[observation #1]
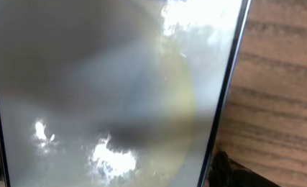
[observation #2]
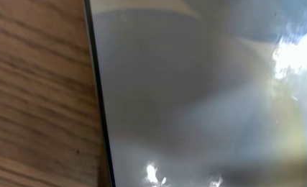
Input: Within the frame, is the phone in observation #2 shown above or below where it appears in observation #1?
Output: Below.
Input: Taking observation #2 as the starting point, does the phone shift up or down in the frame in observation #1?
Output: Up.
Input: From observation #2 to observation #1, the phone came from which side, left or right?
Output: Right.
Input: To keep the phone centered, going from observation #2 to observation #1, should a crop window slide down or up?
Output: Up.
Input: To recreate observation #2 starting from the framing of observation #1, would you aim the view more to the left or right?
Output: Left.
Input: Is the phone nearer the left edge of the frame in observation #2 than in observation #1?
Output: No.
